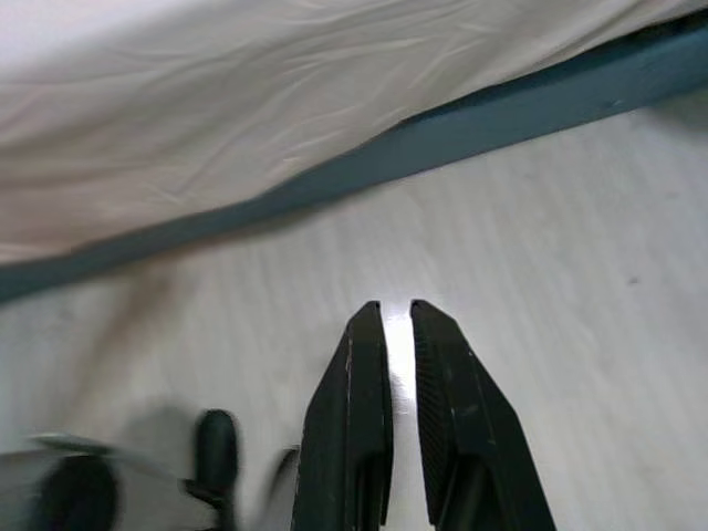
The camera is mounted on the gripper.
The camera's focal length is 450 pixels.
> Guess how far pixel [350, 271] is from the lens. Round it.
About 0.78 m from the camera.
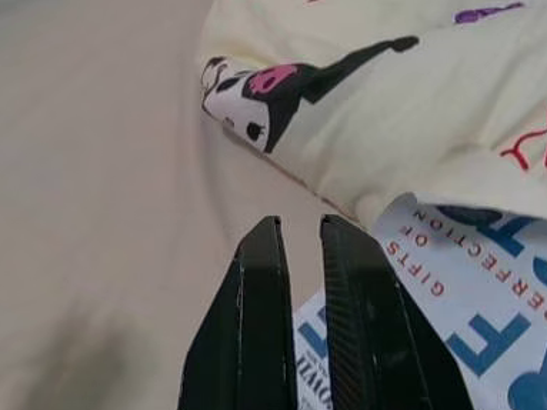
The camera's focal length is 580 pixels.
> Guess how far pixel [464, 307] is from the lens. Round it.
About 0.33 m from the camera.
